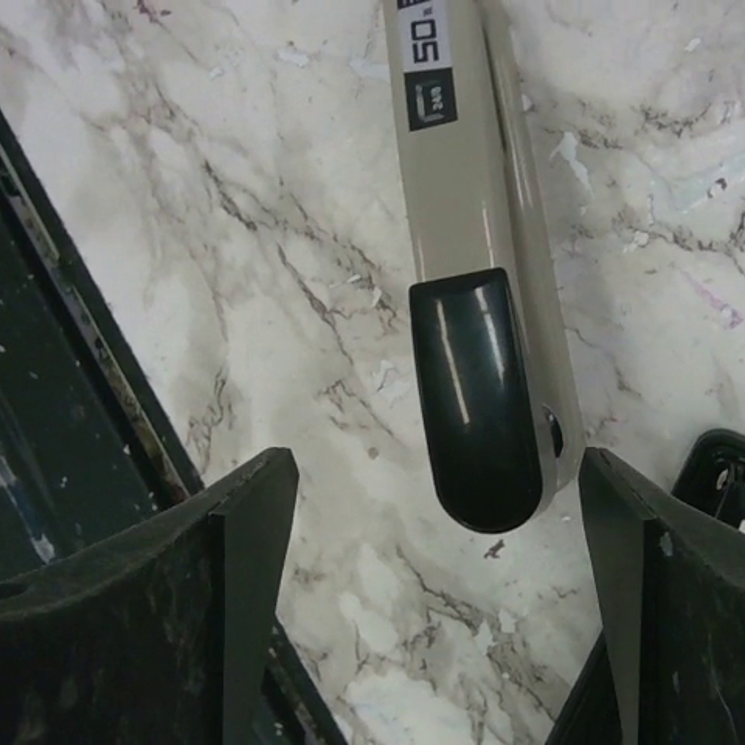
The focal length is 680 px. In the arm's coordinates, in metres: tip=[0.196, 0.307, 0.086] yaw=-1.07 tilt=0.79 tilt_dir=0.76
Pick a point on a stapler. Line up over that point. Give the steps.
Stapler: pixel (498, 396)
Spot straight below the gripper: (456, 448)
Offset right in the picture ~ 0.010 m
Offset up in the picture ~ 0.013 m
Picture right, in the arm's axes = (cos(yaw), sin(yaw)) = (cos(-1.07), sin(-1.07)) = (0.480, -0.877)
Picture up, in the arm's axes = (-sin(yaw), cos(yaw)) = (0.877, 0.480)
Move = offset right * picture right + offset up * picture up = 0.010 * (0.480, -0.877) + 0.013 * (0.877, 0.480) = (0.016, -0.003) m
New position = tip + move = (0.196, 0.307) + (0.016, -0.003) = (0.212, 0.304) m
Distance to move = sqrt(0.016**2 + (-0.003)**2) = 0.016 m
Lined up before the move (within 0.02 m)? 0.016 < 0.02, so yes
